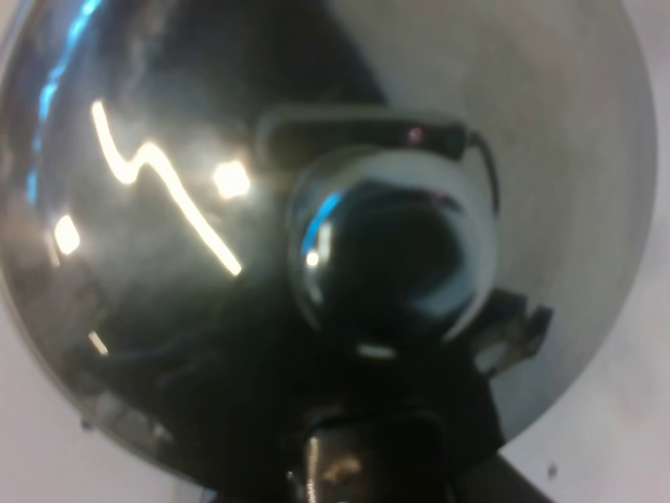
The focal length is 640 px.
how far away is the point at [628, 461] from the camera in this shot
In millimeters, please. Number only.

296

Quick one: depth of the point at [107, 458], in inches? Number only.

8.4

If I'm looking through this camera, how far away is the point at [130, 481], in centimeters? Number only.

21.5

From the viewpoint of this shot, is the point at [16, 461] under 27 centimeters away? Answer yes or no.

Yes.

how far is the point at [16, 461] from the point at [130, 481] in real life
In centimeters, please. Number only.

3.6

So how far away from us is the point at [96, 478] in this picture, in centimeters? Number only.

21.2

